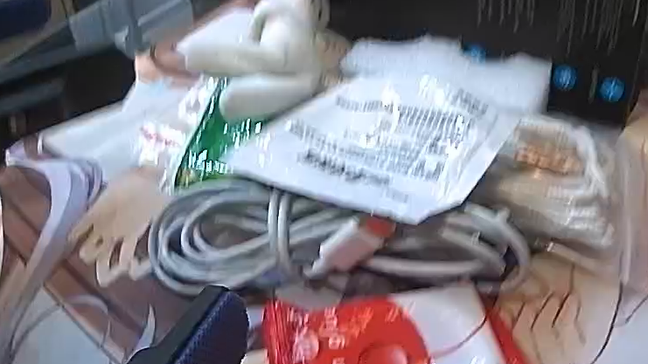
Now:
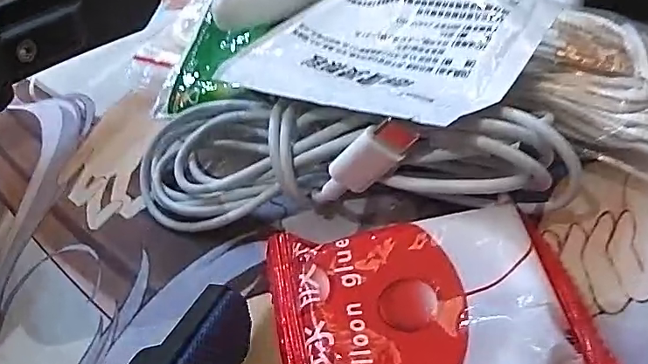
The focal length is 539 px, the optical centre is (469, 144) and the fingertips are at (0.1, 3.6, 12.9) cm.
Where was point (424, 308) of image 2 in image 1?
out of view
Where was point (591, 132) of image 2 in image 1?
[542, 225]
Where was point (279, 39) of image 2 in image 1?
[277, 134]
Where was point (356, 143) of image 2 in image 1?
[343, 231]
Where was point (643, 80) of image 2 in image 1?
[591, 180]
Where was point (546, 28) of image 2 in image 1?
[508, 134]
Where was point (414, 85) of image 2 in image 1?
[393, 185]
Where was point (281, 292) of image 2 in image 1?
[275, 349]
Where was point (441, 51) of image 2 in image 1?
[415, 156]
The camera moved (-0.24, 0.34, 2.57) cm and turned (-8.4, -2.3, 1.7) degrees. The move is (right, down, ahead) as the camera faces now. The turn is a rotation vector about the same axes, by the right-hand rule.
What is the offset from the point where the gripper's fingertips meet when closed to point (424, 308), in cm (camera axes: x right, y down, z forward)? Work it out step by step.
Match in image 1: out of view, so can't triangulate
Depth by eye ≈ 10.2 cm
Right of the camera = (x - centre x) · depth / focal length = (424 - 469) · 10.2 / 539 = -0.9 cm
Down from the camera = (y - centre y) · depth / focal length = (308 - 144) · 10.2 / 539 = 3.1 cm
Offset = (right, down, depth) - fingertips = (-0.9, 3.1, 10.2) - (0.1, 3.6, 12.9) = (-1.0, -0.5, -2.7) cm
Between the fingers? maybe
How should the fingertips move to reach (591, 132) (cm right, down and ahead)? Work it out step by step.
Match in image 1: (542, 225)
Lens distortion: small
With the camera's turn undone = (542, 225) rotated by (8.4, 2.3, -1.7) degrees = (564, 143)
Shift in x = 564 - 591 = -27 px
Pixels from centre = 564 - 469 = 95 px
Depth = (focal length · move right - pixels from centre · move ahead) / shift = (539 · (-0.24) - 95 · 2.57) / (-27) = (-129.36 - 244.15) / (-27) = -373.51 / (-27) = 13.8 cm
Right of the camera = (x - centre x) · depth / focal length = (591 - 469) · 13.8 / 539 = 3.1 cm
Down from the camera = (y - centre y) · depth / focal length = (132 - 144) · 13.8 / 539 = -0.3 cm
Offset = (right, down, depth) - fingertips = (3.1, -0.3, 13.8) - (0.1, 3.6, 12.9) = (3.0, -3.9, 0.9) cm
Between the fingers? no
